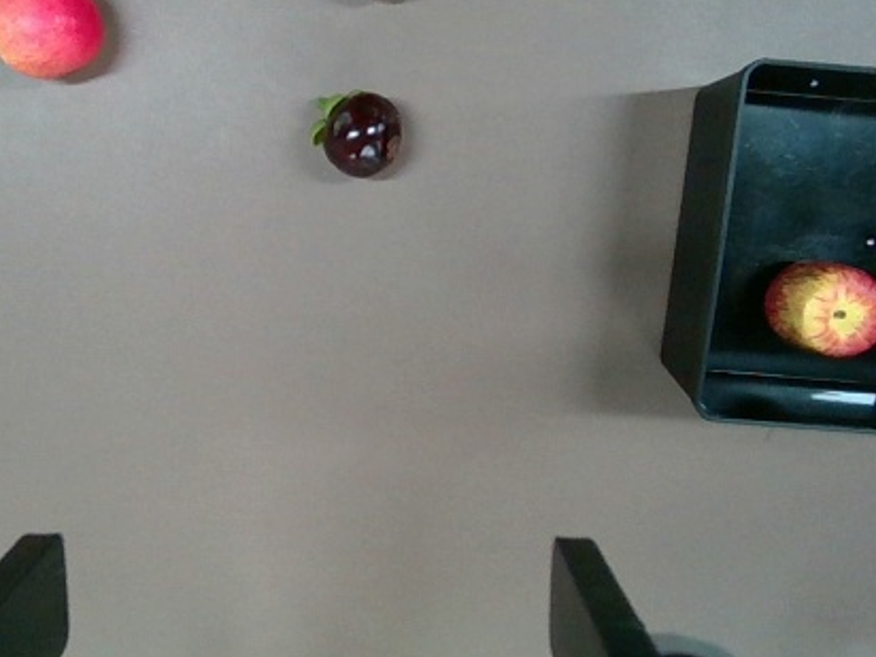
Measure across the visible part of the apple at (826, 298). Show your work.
Physical size ≈ 6.5 cm
Opposite edges: (826, 262), (826, 354)
Size in pixels = 354 − 262 = 92 px
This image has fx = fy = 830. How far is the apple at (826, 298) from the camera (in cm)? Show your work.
Distance = focal length × physical size ÷ size in pixels = 830 × 6.5 ÷ 92 = 58.6 cm
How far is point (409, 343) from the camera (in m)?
0.66
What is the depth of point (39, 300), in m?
0.66
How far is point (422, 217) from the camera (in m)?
0.64
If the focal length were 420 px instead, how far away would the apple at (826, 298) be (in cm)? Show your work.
Distance = focal length × physical size ÷ size in pixels = 420 × 6.5 ÷ 92 = 29.7 cm
